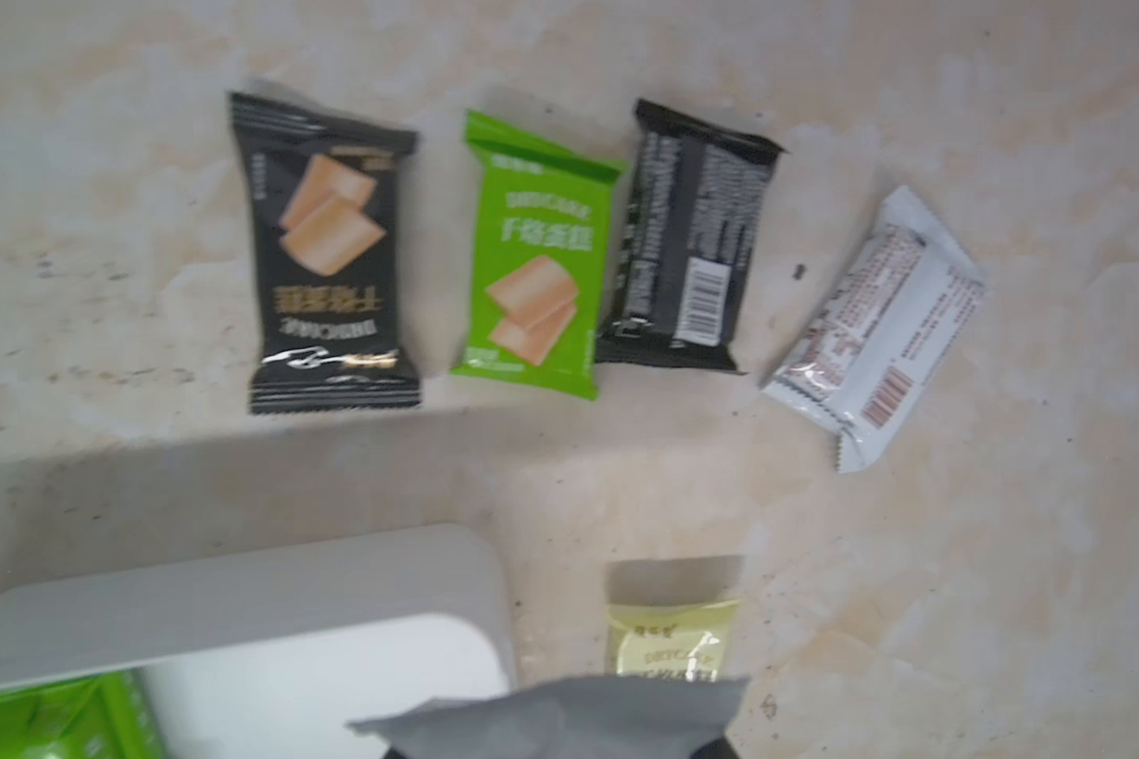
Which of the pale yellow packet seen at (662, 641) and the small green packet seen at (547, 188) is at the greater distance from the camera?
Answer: The pale yellow packet.
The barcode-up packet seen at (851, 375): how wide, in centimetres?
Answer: 4.7 cm.
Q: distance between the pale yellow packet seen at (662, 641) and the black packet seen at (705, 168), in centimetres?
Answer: 15.9 cm.
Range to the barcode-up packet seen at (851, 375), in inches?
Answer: 7.6 in.
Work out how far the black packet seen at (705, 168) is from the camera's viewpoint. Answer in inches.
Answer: 6.9 in.
